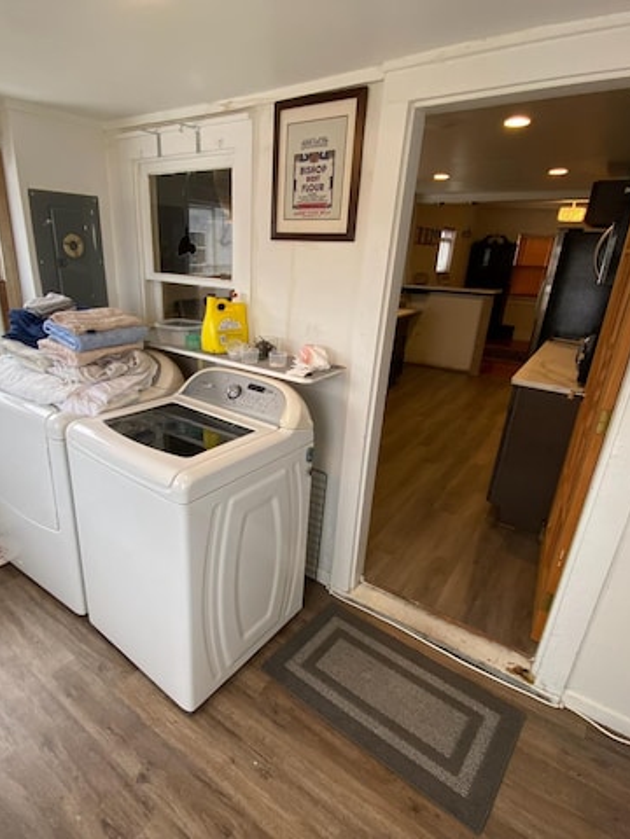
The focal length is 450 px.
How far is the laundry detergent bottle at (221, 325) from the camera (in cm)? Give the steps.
Endpoints: (223, 297), (223, 354)
Physical size ~ 25.8 cm
Size in the image = 354 - 297 = 57 px
Distance = focal length * physical size / size in the image = 450 * 25.8 / 57 = 203.7 cm
